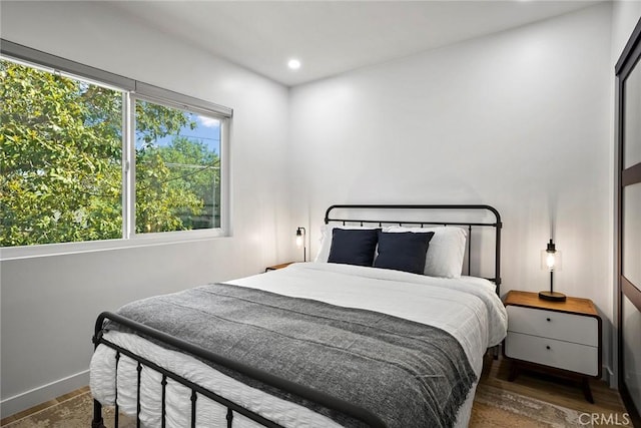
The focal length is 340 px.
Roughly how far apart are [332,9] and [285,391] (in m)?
2.57

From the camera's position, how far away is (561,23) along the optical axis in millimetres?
2633

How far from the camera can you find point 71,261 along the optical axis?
2.34 metres

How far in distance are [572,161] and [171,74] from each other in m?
3.30

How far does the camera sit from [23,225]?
2236mm

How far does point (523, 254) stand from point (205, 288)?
8.02ft

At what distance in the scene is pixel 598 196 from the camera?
2.51 meters

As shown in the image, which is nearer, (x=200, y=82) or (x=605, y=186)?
(x=605, y=186)

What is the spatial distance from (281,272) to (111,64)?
6.67ft

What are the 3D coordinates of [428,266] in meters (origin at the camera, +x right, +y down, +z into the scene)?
(0.85, 0.41, 2.72)

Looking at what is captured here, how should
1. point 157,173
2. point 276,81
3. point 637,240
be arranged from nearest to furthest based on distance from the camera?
1. point 637,240
2. point 157,173
3. point 276,81

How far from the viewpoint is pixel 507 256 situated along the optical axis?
2838mm

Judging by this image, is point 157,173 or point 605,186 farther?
point 157,173

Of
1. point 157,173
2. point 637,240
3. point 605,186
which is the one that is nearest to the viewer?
point 637,240

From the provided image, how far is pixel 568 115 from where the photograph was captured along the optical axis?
8.54 ft

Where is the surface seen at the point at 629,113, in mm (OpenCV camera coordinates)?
(1914, -620, 2137)

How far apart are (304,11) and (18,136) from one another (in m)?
2.12

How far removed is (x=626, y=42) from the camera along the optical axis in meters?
2.12

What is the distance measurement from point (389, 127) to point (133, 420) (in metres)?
3.09

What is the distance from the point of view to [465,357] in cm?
153

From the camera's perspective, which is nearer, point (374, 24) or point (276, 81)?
point (374, 24)

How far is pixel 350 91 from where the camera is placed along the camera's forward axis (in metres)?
3.73

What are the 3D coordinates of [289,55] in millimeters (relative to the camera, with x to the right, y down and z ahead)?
(-294, -1523, 3320)
